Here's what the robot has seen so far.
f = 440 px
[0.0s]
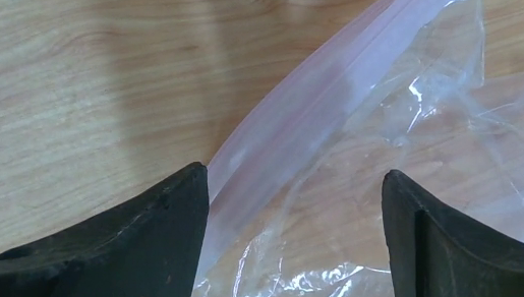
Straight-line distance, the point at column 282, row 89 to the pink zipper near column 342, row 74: 2.3 centimeters.
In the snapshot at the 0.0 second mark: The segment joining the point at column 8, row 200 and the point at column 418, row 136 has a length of 15.4 centimeters.
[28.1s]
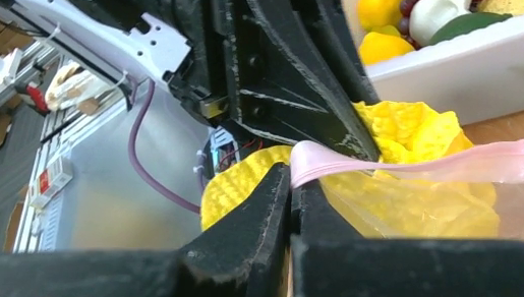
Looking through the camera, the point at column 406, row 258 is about 3.3 centimeters away.
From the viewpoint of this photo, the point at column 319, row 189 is 12.0 centimeters away.
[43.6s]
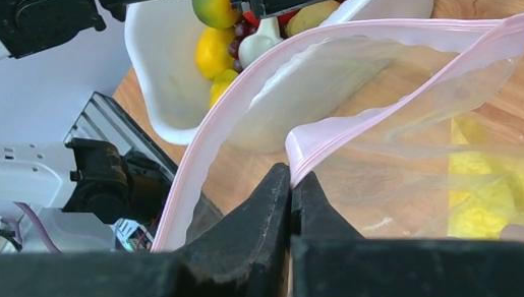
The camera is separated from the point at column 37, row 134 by 83.0 centimeters.
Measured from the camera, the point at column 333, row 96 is 48.2 centimeters away.
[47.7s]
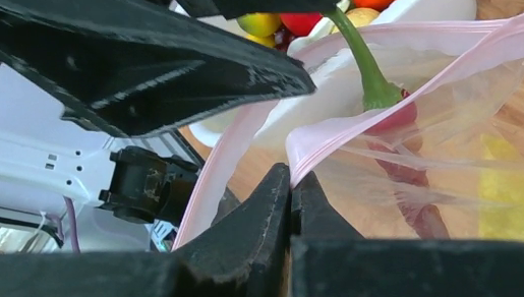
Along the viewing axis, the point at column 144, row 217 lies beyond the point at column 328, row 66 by 19.9 centimeters.
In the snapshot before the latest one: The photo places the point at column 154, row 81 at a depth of 51.7 centimeters.
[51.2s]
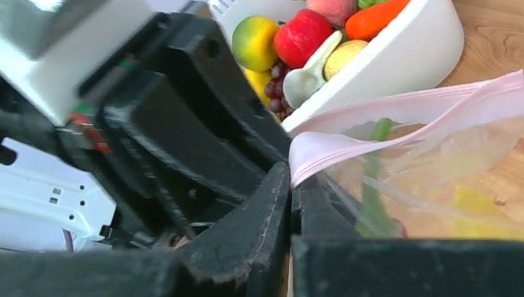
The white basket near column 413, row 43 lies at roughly 38.3 centimeters from the camera.
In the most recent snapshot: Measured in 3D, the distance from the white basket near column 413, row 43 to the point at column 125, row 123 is 31.1 centimeters.
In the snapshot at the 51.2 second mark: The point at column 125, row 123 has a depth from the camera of 14.9 centimeters.
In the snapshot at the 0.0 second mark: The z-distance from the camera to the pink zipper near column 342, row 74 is 15.6 centimeters.
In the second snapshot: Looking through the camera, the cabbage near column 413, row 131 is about 19.4 centimeters away.
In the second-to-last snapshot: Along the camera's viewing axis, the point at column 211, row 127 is 47.6 centimeters out.
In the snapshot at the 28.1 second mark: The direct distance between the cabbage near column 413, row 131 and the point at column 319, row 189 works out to 9.3 centimeters.
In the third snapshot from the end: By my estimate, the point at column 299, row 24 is 49.0 centimeters from the camera.
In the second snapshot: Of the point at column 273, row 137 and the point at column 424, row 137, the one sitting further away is the point at column 273, row 137.
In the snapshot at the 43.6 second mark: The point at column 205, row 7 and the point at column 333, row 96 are 20.7 centimeters apart.
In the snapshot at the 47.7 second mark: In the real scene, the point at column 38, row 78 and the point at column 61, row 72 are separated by 0.7 centimeters, point to point.
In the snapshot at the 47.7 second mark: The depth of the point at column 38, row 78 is 15.0 centimeters.
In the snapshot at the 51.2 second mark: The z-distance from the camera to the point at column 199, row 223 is 19.5 centimeters.
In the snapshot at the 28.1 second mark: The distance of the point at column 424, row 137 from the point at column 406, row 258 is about 16.5 centimeters.
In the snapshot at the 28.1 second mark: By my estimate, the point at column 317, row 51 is 20.2 centimeters from the camera.
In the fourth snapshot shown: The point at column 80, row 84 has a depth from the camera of 15.8 centimeters.
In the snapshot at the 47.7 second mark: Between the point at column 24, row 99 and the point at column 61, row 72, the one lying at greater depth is the point at column 24, row 99.
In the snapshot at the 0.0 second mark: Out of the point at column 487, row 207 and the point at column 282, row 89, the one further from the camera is the point at column 487, row 207.
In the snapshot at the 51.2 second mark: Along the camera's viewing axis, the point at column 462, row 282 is 3.1 centimeters out.
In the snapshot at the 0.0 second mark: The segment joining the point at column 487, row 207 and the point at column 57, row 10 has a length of 19.6 centimeters.
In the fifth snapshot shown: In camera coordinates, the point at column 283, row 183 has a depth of 12.8 centimeters.
